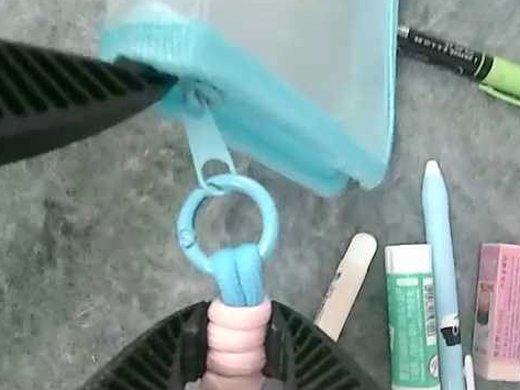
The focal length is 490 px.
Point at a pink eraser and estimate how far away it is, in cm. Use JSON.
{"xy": [504, 312], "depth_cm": 22.0}
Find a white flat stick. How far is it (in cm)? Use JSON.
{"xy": [342, 286], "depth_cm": 21.9}
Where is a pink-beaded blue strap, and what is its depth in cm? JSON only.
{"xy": [234, 356], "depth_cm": 12.3}
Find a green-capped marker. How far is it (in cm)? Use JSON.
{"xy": [485, 69], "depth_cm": 23.1}
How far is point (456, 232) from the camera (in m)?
0.232
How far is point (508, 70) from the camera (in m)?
0.231
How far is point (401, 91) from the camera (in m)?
0.233
